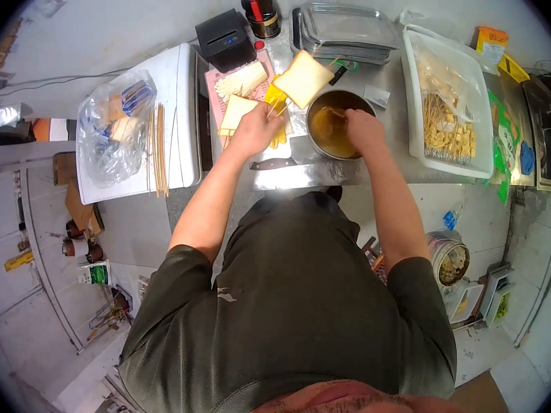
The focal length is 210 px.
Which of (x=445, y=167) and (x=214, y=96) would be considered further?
(x=214, y=96)

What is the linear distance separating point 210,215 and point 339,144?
0.398m

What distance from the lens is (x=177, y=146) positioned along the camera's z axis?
58.7 centimetres

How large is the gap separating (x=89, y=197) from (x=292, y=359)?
0.974 metres

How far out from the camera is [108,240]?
5.351ft

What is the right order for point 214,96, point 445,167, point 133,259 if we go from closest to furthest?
point 445,167 → point 214,96 → point 133,259

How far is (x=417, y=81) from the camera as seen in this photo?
0.385m

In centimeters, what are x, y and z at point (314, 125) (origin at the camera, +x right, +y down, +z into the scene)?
(10.9, -22.6, 55.6)

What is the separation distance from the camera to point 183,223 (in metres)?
0.340

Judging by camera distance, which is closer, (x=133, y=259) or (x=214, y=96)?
(x=214, y=96)

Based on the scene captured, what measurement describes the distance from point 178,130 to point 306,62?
436mm

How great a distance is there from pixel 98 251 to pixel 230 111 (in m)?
2.132

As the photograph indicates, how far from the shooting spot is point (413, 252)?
0.298 m

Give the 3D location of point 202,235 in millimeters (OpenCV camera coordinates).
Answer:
(-123, 49, 340)

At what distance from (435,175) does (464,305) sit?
5.939ft

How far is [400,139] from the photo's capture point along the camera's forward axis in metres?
0.532

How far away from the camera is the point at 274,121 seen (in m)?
0.387

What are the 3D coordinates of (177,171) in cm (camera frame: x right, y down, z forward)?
(-30.4, -10.9, 60.4)

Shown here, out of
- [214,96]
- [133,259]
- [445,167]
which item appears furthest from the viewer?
[133,259]

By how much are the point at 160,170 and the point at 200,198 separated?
368 millimetres

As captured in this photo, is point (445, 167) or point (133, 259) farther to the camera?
point (133, 259)

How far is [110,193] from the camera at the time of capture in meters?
0.643

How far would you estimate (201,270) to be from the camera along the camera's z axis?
1.022 feet
